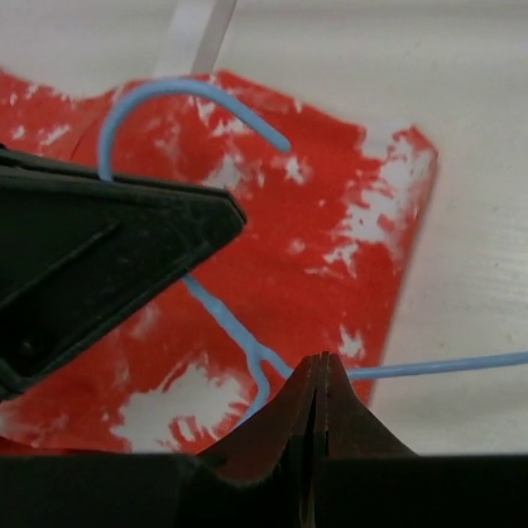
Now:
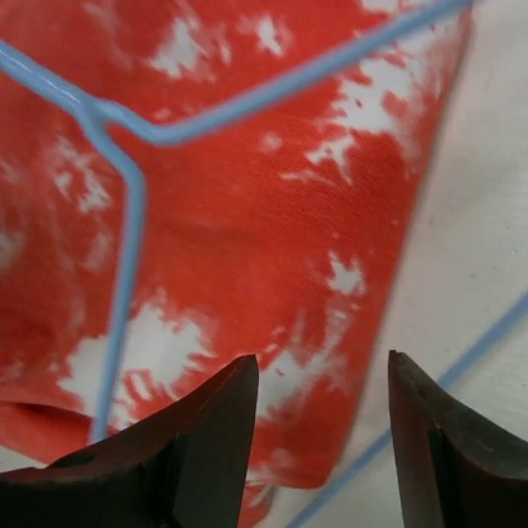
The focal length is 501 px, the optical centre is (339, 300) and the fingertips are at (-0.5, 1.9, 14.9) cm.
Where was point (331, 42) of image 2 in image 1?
[340, 177]
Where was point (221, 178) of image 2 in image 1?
[259, 272]
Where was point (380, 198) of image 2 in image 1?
[376, 288]
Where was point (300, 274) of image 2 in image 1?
[318, 342]
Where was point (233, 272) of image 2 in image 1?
[266, 340]
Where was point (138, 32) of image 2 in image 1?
[194, 161]
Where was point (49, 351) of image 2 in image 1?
[94, 405]
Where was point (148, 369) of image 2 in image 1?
[193, 416]
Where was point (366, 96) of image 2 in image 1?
[366, 216]
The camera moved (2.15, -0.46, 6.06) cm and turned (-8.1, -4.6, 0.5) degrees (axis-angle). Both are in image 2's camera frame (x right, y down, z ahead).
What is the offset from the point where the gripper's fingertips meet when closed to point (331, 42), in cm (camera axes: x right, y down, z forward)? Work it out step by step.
In image 1: (340, 177)
Lens distortion: small
Without the rotation = (340, 177) rotated by (8.1, 4.6, -0.5) degrees = (380, 98)
Disparity in y = 98 - 42 = 56 px
Pixels from centre = 98 - 300 = -202 px
Depth = (focal length · move down - pixels from centre · move ahead) / disparity = (501 · (-0.46) - (-202) · 6.06) / 56 = (-230.46 - (-1224.12)) / 56 = 993.66 / 56 = 17.7 cm
Right of the camera = (x - centre x) · depth / focal length = (331 - 339) · 17.7 / 501 = -0.3 cm
Down from the camera = (y - centre y) · depth / focal length = (42 - 300) · 17.7 / 501 = -9.1 cm
From the fingertips = (right, down, depth) - fingertips = (-0.3, -9.1, 17.7) - (-0.5, 1.9, 14.9) = (0.2, -11.0, 2.8) cm
Between the fingers? no
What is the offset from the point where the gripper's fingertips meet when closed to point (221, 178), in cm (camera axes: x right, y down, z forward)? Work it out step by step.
In image 1: (259, 272)
Lens distortion: small
Without the rotation = (259, 272) rotated by (8.1, 4.6, -0.5) degrees = (298, 201)
Disparity in x = 298 - 221 = 77 px
Pixels from centre = 298 - 339 = -41 px
Depth = (focal length · move right - pixels from centre · move ahead) / disparity = (501 · 2.15 - (-41) · 6.06) / 77 = (1077.15 - (-248.46)) / 77 = 1325.61 / 77 = 17.2 cm
Right of the camera = (x - centre x) · depth / focal length = (221 - 339) · 17.2 / 501 = -4.1 cm
Down from the camera = (y - centre y) · depth / focal length = (178 - 300) · 17.2 / 501 = -4.2 cm
From the fingertips = (right, down, depth) - fingertips = (-4.1, -4.2, 17.2) - (-0.5, 1.9, 14.9) = (-3.6, -6.1, 2.3) cm
Between the fingers? no
